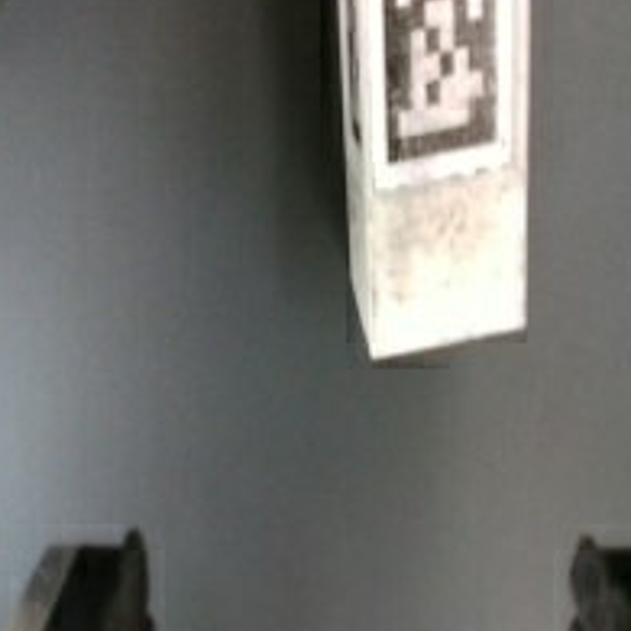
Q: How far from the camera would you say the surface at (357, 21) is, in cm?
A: Roughly 9.0 cm.
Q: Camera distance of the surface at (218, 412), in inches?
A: Roughly 5.1 in.
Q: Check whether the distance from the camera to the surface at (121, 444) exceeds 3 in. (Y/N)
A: Y.
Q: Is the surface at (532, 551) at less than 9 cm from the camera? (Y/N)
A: N.
